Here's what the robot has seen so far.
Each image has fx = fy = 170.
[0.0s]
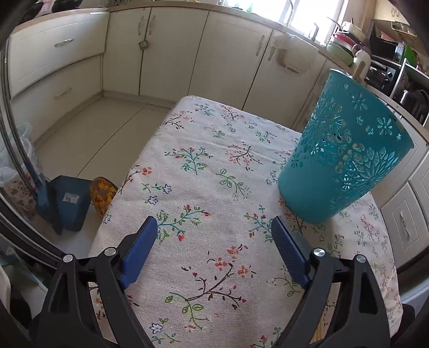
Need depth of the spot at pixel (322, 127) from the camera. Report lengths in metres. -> 0.128
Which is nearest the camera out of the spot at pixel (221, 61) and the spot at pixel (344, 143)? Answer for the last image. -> spot at pixel (344, 143)
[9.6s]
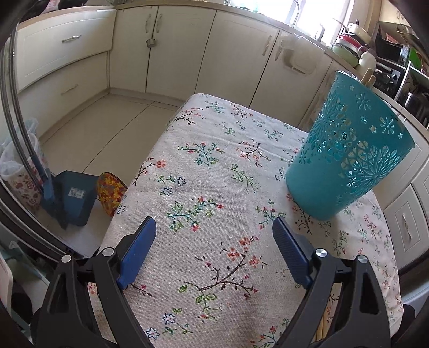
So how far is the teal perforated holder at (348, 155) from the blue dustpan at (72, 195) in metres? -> 0.765
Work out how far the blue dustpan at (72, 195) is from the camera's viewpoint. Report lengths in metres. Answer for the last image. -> 0.463
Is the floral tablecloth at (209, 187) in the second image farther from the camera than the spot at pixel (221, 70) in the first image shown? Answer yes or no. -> no
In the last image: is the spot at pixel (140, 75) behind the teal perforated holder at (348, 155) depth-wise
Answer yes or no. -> yes
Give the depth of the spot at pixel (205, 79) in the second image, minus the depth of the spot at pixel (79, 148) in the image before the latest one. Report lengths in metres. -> 0.250
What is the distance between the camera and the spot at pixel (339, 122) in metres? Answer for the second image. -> 0.119
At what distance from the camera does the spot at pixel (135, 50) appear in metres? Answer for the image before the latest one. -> 0.757
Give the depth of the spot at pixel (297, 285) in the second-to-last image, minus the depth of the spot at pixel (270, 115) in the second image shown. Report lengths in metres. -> -0.883
